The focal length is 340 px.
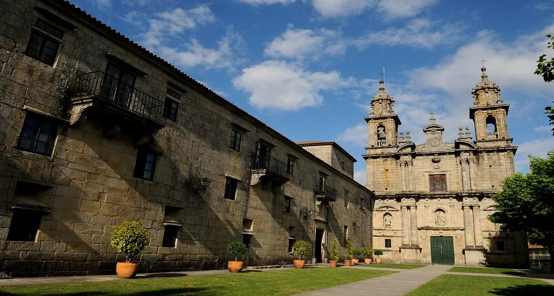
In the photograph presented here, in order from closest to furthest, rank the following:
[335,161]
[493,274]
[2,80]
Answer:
[2,80] < [493,274] < [335,161]

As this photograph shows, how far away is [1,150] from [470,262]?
37.8m

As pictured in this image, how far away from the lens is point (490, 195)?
34094 millimetres

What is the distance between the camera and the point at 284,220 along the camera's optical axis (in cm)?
2230

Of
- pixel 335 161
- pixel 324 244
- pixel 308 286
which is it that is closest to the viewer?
pixel 308 286

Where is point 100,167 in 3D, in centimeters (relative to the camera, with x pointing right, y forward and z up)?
(-596, 1148, -65)

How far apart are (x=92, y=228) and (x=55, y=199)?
150cm

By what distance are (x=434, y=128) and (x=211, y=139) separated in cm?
3139

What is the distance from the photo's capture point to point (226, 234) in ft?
55.3

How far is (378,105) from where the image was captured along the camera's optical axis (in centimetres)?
4331

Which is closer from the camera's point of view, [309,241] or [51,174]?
[51,174]

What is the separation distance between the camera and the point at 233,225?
17.4 meters

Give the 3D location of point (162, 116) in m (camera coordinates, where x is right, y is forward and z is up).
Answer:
(-4.72, 13.95, 1.31)

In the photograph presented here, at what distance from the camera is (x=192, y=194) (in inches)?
592

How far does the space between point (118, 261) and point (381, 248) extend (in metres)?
32.1

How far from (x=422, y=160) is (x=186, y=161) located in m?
31.7

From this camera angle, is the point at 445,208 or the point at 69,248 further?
the point at 445,208

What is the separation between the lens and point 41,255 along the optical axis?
9.63 metres

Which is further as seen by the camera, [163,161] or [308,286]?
[163,161]

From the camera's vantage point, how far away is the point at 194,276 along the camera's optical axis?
12445mm

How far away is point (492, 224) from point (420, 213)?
6815mm

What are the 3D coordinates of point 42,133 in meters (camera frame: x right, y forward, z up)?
(-6.98, 10.09, 0.44)

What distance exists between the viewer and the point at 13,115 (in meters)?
9.41
